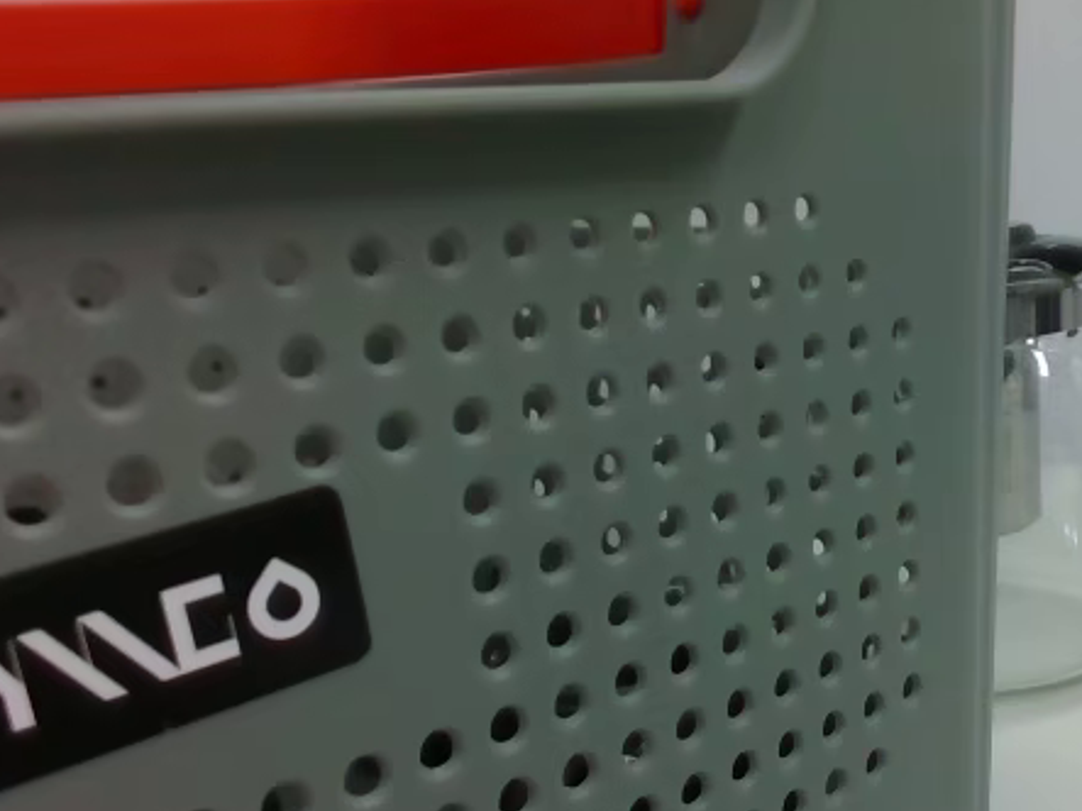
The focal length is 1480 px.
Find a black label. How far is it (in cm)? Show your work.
Pixel: (96, 653)
Opposite edges: (117, 544), (177, 725)
Size in the image = √((177 − 117)² + (725 − 544)²) = 191 px
Real size ≈ 2.2 cm
Distance = focal length × real size / size in the image = 1480 × 2.2 / 191 = 17.0 cm
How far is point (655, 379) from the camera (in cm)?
20.6
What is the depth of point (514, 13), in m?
0.392
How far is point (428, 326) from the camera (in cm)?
17.9
